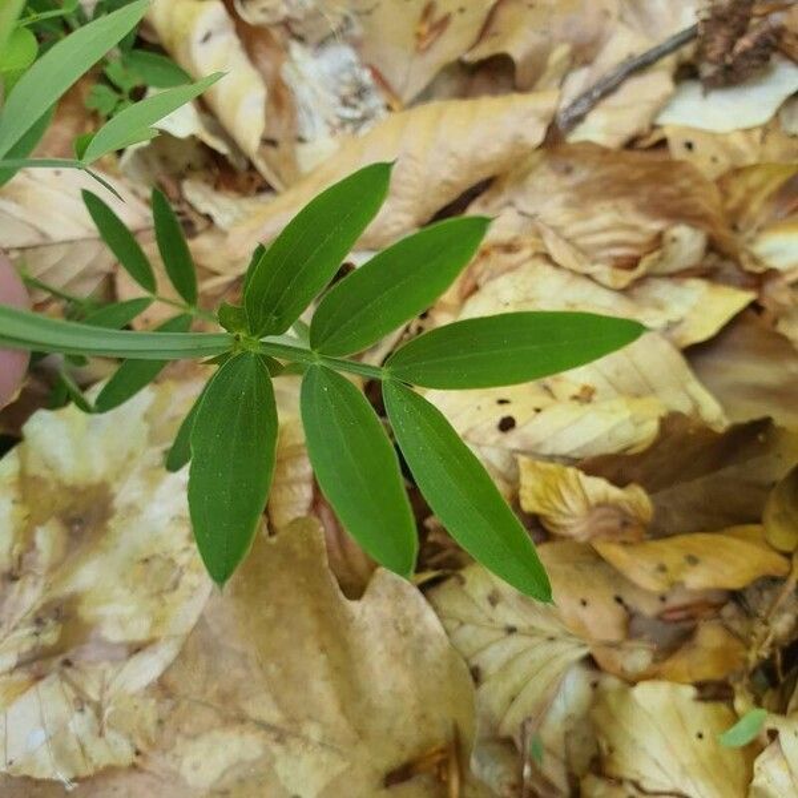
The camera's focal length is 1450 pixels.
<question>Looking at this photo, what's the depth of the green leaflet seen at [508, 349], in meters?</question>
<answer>0.253 meters</answer>
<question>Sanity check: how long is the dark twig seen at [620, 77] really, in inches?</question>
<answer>1.8 inches</answer>
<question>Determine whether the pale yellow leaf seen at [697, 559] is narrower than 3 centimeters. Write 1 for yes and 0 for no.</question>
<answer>1</answer>
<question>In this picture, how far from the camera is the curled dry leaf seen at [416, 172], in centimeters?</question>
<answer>37.6 centimeters</answer>
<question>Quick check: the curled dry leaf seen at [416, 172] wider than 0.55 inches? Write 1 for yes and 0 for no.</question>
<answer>1</answer>
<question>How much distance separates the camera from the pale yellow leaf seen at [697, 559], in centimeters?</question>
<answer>34.1 centimeters</answer>
